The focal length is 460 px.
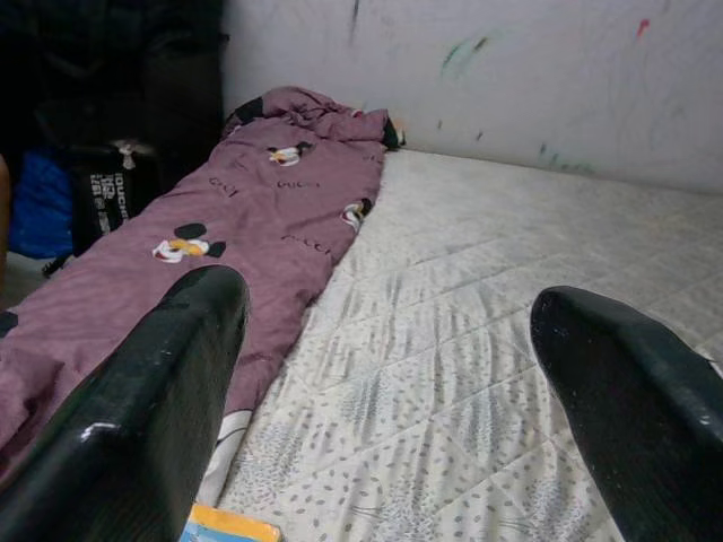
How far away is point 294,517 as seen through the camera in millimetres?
431

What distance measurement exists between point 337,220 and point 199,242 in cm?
25.8

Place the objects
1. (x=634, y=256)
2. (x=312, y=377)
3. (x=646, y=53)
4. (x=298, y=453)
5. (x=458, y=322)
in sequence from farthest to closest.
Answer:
(x=646, y=53)
(x=634, y=256)
(x=458, y=322)
(x=312, y=377)
(x=298, y=453)

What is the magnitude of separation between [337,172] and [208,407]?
1.03 meters

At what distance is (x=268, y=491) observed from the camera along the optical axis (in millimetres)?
450

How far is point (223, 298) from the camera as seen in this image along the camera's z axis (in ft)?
0.29

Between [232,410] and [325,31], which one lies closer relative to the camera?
[232,410]

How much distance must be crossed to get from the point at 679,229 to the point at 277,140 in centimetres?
100.1

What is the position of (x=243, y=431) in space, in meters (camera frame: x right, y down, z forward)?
(-0.130, 0.173, 0.491)

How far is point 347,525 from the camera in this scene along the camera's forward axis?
429 mm

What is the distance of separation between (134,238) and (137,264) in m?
0.09

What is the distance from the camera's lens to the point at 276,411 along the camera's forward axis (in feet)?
1.74

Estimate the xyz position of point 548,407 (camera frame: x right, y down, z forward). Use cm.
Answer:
(23.0, 17.2, 57.4)

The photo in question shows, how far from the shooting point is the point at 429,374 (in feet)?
1.98

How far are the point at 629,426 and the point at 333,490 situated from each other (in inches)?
17.34

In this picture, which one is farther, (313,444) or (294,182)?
(294,182)

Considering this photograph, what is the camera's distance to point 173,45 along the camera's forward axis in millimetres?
1029

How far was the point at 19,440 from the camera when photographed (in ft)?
1.27

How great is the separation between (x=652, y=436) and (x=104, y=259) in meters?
0.83

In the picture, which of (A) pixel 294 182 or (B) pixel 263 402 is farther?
(A) pixel 294 182

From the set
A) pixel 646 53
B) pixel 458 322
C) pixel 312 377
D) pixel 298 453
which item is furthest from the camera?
pixel 646 53

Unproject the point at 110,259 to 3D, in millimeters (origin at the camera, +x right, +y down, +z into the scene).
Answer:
(-415, -17, 747)

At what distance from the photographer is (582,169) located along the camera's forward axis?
1341 millimetres
